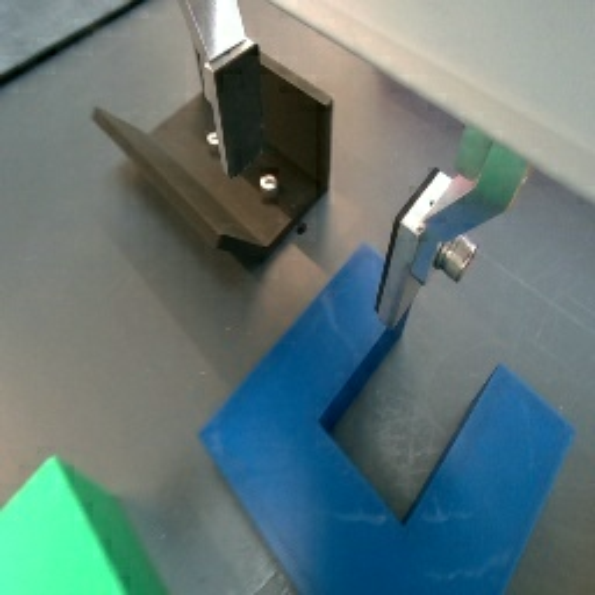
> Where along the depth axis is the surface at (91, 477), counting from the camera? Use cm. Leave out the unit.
16.2
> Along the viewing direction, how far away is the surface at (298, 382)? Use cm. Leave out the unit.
14.4
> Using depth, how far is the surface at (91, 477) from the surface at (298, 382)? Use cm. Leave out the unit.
10.1
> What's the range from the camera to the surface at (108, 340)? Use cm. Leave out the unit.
19.2
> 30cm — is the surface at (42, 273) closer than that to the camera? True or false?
true
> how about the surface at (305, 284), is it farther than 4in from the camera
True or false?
true
